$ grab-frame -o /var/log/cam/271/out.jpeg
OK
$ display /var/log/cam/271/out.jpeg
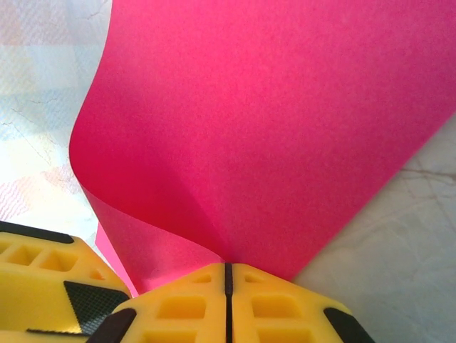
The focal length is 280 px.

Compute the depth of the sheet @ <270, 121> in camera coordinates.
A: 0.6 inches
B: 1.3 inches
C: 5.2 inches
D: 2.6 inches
D
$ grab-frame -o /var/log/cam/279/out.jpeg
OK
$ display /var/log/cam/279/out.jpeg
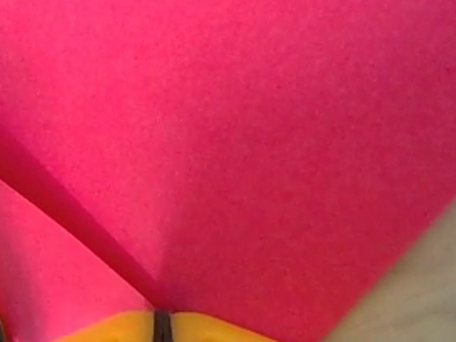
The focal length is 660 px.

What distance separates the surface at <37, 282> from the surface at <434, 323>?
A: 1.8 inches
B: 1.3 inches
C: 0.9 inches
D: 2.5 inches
D
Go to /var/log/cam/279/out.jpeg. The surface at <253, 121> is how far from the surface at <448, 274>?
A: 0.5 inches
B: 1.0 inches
B
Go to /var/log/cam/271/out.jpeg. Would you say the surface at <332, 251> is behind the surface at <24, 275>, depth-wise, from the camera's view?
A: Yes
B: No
B
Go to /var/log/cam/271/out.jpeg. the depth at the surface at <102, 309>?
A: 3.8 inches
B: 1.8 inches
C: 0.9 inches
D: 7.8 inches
A
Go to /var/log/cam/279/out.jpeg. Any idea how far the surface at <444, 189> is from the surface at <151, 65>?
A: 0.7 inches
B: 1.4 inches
B
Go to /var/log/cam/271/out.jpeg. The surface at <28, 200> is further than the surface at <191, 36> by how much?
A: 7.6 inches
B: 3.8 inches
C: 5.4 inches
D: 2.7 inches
A
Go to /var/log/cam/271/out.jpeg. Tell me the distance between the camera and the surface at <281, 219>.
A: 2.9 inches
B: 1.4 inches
A
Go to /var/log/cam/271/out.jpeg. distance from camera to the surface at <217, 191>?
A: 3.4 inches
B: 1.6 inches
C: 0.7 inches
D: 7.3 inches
A
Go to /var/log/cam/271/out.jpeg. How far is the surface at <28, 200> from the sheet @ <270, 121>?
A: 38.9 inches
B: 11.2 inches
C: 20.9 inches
B
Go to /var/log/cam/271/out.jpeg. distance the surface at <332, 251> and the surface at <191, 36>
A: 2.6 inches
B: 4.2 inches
A
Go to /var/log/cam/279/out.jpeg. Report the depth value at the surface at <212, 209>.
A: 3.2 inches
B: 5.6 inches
A
